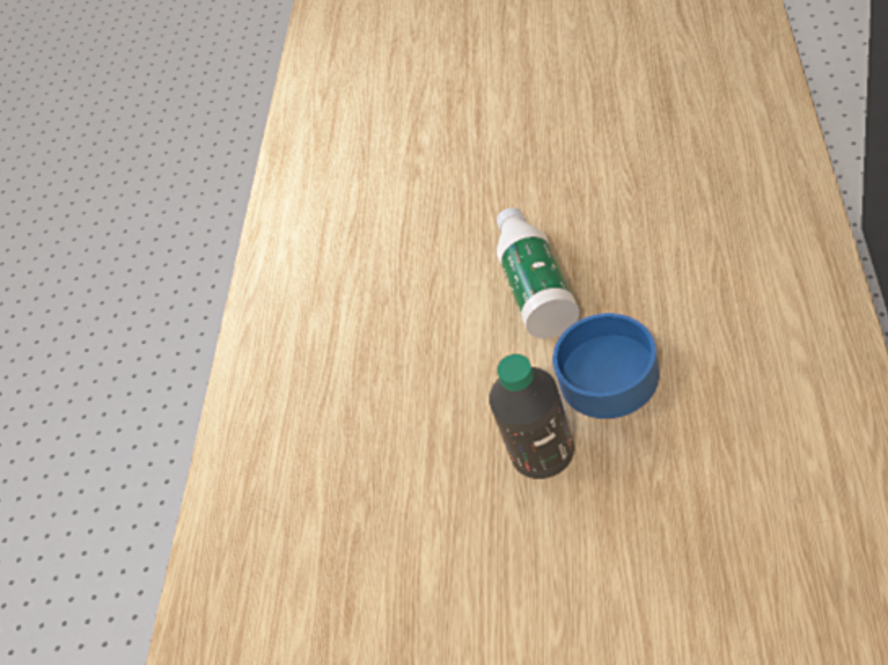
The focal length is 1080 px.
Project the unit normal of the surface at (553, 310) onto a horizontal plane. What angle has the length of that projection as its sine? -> Around 90°
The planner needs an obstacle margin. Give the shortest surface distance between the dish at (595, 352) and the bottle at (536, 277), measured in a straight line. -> Around 21 millimetres
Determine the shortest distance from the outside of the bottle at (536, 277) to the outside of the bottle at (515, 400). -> Around 96 millimetres
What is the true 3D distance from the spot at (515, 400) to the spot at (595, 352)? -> Around 167 millimetres
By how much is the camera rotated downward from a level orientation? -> Around 49°
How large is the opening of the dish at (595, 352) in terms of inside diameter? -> Around 90 millimetres
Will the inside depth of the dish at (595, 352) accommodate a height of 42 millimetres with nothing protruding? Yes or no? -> No
